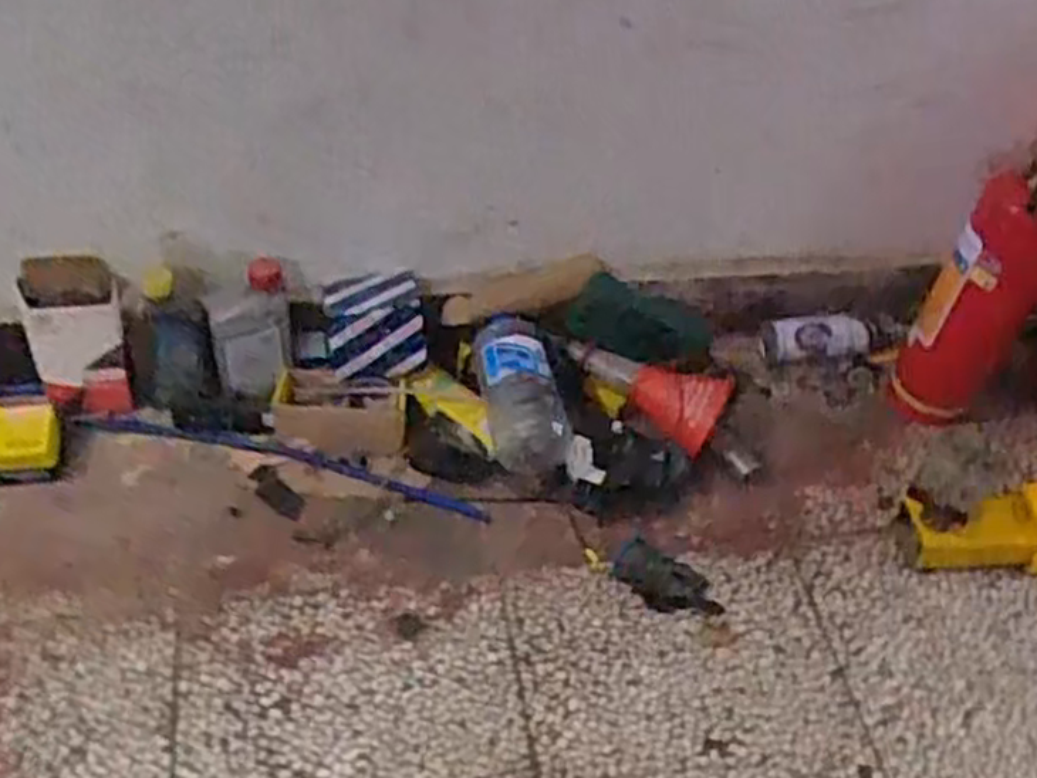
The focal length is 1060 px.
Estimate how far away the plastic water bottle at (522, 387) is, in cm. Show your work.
Edge pixels: (504, 317), (541, 476)
Actual span: about 20.6 cm
Span in the image = sqrt((541 - 504)^2 + (476 - 317)^2) = 163 px
Distance = focal length * actual span / span in the image = 1060 * 20.6 / 163 = 134.0 cm
